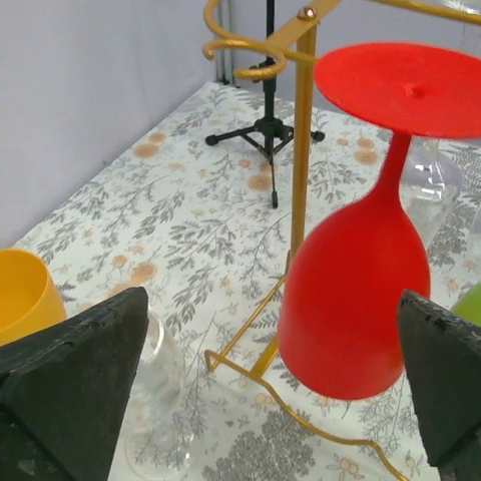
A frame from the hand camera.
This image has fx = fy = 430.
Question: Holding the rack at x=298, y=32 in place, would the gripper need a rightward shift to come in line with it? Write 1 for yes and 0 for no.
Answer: 1

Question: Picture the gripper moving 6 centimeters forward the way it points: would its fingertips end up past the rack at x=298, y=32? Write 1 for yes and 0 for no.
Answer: 0

